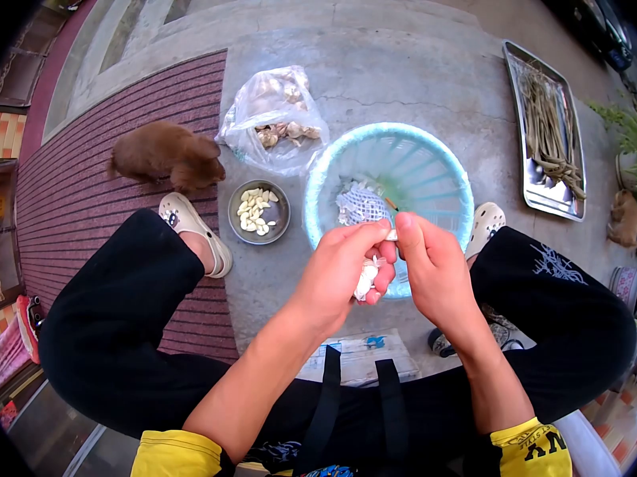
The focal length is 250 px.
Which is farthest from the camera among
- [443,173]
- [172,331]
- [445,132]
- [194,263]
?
[172,331]

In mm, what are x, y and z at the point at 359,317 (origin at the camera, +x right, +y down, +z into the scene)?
(100, 193, 574)

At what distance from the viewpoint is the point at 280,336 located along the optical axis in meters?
0.19

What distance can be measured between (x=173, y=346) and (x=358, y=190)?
27.74 inches

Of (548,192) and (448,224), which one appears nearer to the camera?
(448,224)

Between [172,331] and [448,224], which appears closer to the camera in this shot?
[448,224]

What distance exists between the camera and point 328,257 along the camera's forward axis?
19.4 cm

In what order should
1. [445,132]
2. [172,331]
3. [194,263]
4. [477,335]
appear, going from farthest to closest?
[172,331]
[445,132]
[194,263]
[477,335]

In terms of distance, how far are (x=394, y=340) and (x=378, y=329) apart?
61 mm

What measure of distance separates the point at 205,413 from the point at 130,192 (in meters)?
0.68

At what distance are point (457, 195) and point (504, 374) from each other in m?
0.26

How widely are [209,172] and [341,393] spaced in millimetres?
438

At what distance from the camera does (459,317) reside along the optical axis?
17.4cm

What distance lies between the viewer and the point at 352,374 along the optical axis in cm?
42.4

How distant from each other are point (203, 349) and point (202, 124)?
634mm

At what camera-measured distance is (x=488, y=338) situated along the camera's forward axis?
17.6 centimetres

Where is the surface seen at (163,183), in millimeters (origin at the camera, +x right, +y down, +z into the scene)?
(-427, -152, 565)

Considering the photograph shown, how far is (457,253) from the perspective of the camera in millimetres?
187

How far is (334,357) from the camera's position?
1.298 ft

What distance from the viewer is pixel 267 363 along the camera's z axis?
18.4 centimetres

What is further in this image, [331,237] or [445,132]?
[445,132]

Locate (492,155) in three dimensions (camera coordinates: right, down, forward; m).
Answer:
(0.472, -0.233, 0.517)

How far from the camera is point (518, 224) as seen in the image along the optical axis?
1.778 feet
